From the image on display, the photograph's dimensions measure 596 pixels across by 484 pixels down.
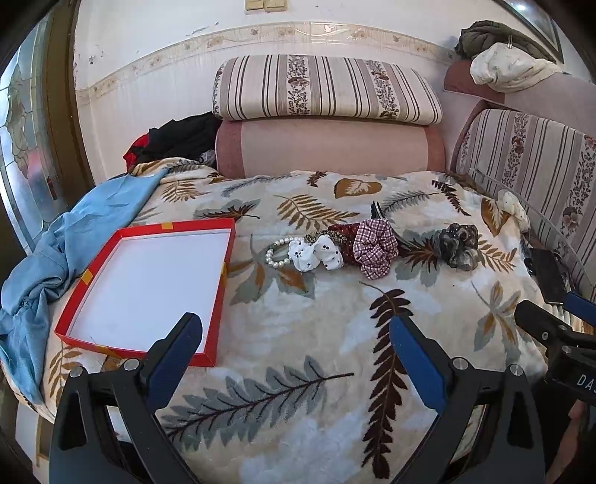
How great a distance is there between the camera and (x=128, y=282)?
28.9 centimetres

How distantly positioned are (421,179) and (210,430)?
772mm

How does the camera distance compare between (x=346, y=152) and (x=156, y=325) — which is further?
(x=346, y=152)

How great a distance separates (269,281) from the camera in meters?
0.316

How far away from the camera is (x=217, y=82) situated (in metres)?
0.562

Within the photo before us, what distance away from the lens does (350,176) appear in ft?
2.158

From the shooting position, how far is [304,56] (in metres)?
0.602

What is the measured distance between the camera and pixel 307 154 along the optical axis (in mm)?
668

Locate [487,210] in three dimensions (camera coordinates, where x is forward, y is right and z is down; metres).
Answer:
(0.445, 0.510, -0.104)

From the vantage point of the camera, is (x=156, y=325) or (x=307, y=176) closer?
(x=156, y=325)

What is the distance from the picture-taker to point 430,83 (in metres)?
0.706

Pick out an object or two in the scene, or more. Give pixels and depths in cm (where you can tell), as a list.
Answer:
- checked scrunchie [374,245]: 30.1 cm
- grey scrunchie [460,244]: 30.5 cm
- red box [89,275]
- pearl bracelet [272,263]
- white dotted scrunchie [316,255]: 30.4 cm

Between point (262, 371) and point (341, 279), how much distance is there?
169mm

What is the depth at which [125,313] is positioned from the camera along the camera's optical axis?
0.244m

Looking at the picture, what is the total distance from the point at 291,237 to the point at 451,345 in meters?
0.296

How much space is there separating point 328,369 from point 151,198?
0.619 meters

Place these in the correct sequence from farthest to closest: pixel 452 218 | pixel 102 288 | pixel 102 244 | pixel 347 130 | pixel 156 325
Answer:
pixel 347 130
pixel 452 218
pixel 102 244
pixel 102 288
pixel 156 325

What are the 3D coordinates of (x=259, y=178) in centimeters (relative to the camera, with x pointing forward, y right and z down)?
(63.4, -10.6, -20.3)
